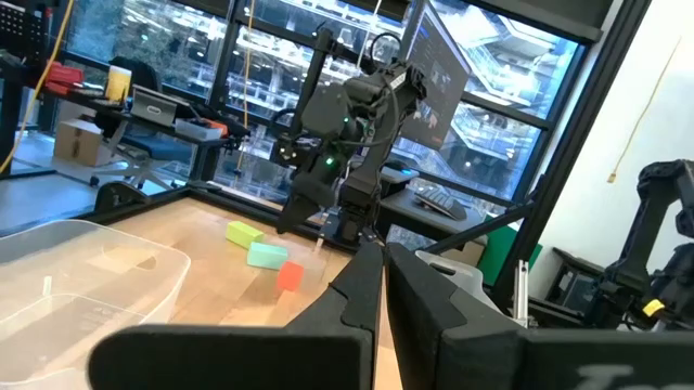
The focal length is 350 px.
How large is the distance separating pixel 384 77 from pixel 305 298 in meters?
0.42

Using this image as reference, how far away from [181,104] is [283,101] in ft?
5.48

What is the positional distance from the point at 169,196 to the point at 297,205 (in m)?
0.33

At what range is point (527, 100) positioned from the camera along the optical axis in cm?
339.5

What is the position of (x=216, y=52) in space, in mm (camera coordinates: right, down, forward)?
(-1330, -1449, 3458)

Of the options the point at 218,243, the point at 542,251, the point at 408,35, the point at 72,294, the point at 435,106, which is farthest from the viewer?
the point at 542,251

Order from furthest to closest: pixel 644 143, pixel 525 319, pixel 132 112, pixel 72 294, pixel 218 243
pixel 644 143, pixel 132 112, pixel 525 319, pixel 218 243, pixel 72 294

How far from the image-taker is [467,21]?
329.4cm

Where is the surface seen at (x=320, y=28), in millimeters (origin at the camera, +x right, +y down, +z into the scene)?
(-104, -587, 1206)

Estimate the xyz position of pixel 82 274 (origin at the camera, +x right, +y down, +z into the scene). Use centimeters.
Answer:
(-31.3, 8.9, 40.6)

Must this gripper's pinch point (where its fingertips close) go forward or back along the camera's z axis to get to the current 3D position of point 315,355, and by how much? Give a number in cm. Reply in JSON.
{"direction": "back", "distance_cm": 7.5}

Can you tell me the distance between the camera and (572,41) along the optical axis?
3210mm

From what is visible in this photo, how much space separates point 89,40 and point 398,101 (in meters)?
4.08

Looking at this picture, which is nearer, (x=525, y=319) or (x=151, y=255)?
(x=151, y=255)

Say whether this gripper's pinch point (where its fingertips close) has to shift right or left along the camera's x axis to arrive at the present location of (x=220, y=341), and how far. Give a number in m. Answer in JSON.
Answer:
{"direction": "left", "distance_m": 0.023}

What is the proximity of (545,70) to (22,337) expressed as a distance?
396.1 cm

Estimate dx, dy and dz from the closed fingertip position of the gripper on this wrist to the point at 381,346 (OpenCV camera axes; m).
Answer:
(0.032, 0.181, 0.365)

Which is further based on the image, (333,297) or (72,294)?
(72,294)

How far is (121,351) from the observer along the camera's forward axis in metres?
0.04

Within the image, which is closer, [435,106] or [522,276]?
[522,276]

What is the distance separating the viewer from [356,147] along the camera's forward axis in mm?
547

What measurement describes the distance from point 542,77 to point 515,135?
1.958ft

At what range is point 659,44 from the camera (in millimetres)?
2582

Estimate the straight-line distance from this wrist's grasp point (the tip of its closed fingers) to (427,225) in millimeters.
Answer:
1019

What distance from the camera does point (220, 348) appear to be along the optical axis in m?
0.04

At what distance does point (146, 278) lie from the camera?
44.2cm

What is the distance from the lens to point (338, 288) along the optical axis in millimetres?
73
